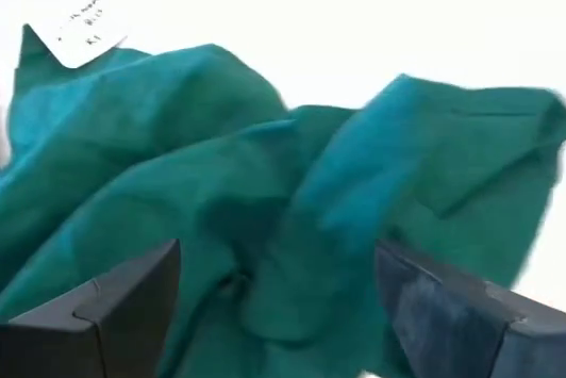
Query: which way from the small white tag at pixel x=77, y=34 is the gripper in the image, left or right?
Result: right
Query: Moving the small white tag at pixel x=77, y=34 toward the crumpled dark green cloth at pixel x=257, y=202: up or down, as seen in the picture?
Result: down
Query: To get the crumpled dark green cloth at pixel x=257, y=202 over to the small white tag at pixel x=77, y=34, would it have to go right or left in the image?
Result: left
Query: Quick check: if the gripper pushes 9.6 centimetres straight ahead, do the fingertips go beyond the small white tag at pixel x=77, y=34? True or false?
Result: False
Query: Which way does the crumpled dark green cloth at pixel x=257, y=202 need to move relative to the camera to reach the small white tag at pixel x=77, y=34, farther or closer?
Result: farther
